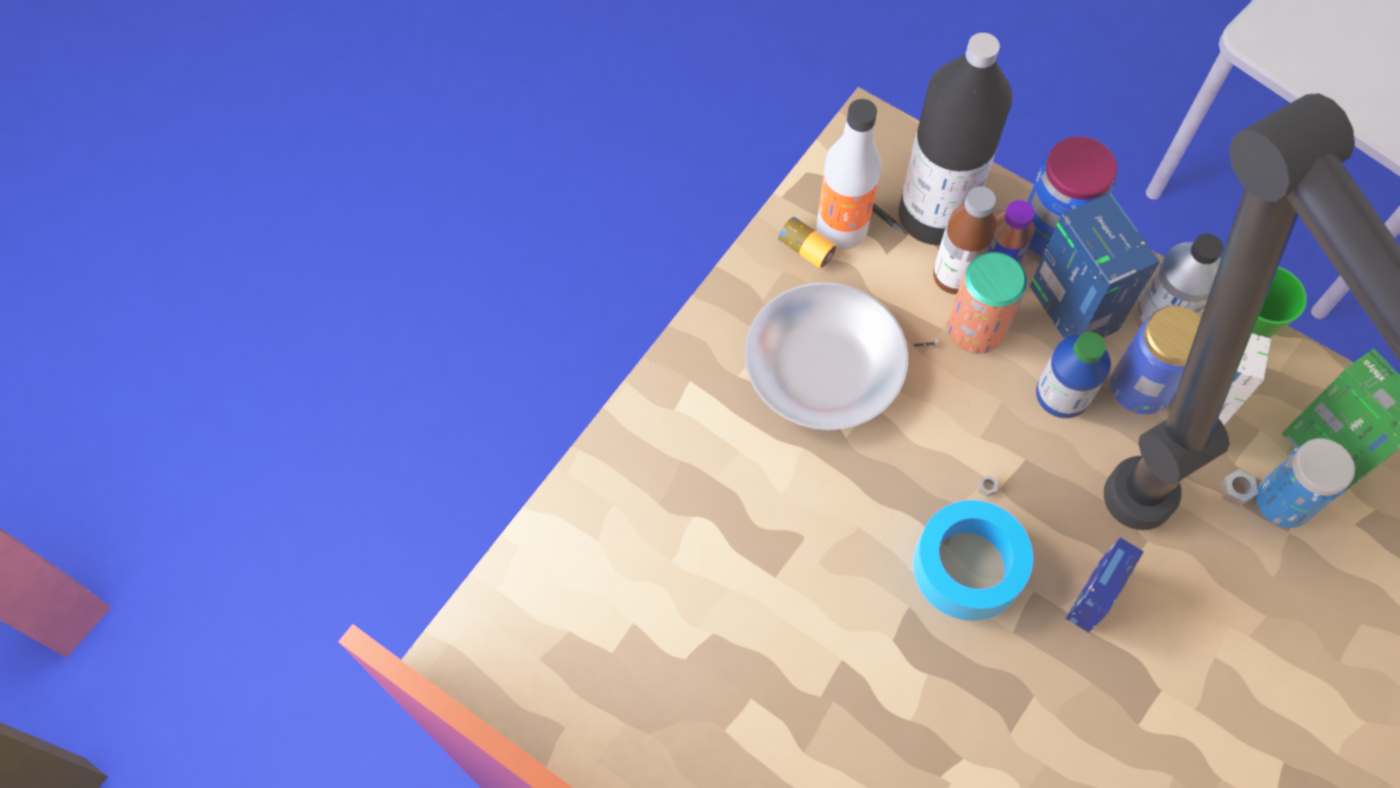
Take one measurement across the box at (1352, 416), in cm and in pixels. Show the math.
Real span ~ 8.9 cm
Edge pixels: (1325, 389), (1390, 454)
Span in the image = sqrt((1390 - 1325)**2 + (454 - 389)**2) = 92 px
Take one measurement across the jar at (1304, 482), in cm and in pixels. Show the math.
Real span ~ 6.1 cm
Edge pixels: (1283, 460), (1327, 505)
Span in the image = sqrt((1327 - 1283)**2 + (505 - 460)**2) = 63 px
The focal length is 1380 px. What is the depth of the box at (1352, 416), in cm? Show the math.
Depth = focal length * real span / span in the image = 1380 * 8.9 / 92 = 133.5 cm
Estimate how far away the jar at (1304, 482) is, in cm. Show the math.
Depth = focal length * real span / span in the image = 1380 * 6.1 / 63 = 133.6 cm
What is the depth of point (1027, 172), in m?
2.719
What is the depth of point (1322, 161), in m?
0.982
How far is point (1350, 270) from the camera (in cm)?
98.5
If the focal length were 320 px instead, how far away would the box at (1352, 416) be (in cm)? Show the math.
Depth = focal length * real span / span in the image = 320 * 8.9 / 92 = 31.0 cm
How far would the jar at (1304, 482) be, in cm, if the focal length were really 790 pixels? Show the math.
Depth = focal length * real span / span in the image = 790 * 6.1 / 63 = 76.5 cm
